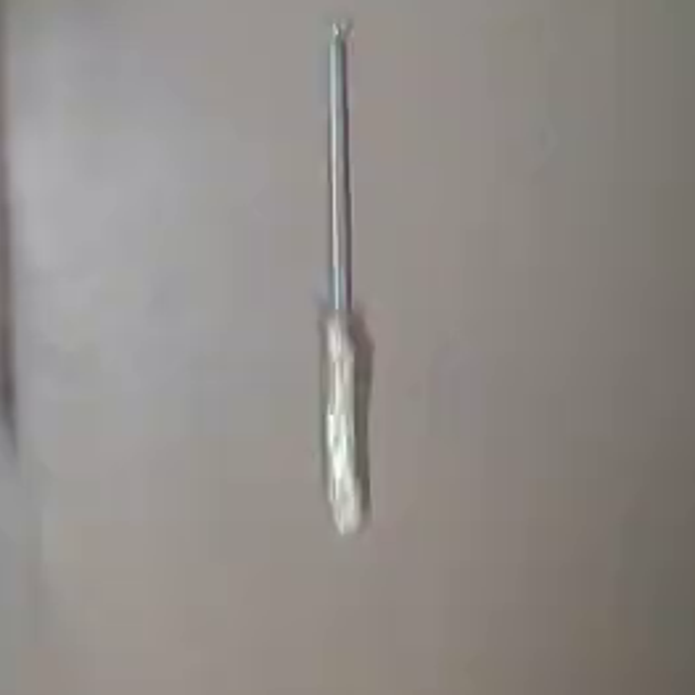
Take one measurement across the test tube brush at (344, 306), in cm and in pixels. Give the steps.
True size ≈ 19.8 cm
Endpoints: (344, 22), (344, 535)
Size in pixels = 535 - 22 = 513 px
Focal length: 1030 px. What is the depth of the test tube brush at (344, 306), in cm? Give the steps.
Distance from the camera = focal length · true size / size in pixels = 1030 · 19.8 / 513 = 39.8 cm
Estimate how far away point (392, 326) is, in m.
0.377
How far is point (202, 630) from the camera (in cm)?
47.4
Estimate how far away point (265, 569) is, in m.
0.445
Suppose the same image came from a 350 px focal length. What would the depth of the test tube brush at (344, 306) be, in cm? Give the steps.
Distance from the camera = focal length · true size / size in pixels = 350 · 19.8 / 513 = 13.5 cm
